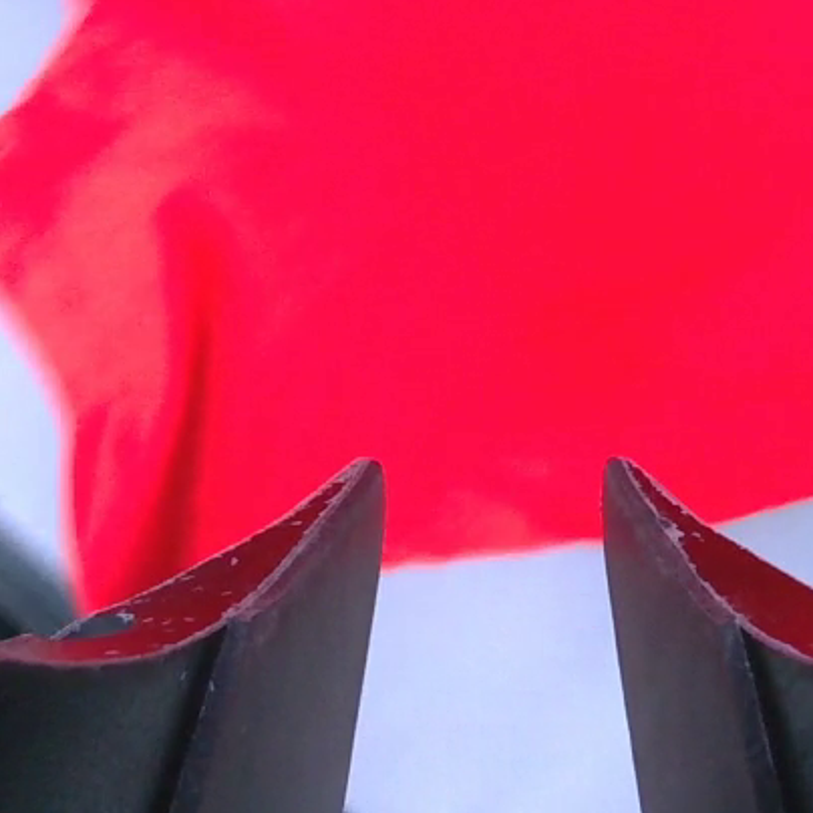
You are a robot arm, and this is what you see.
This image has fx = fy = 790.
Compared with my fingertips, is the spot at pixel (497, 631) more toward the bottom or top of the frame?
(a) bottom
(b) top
a
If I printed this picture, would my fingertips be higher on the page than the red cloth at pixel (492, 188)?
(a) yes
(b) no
b
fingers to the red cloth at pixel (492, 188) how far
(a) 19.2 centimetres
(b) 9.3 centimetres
b
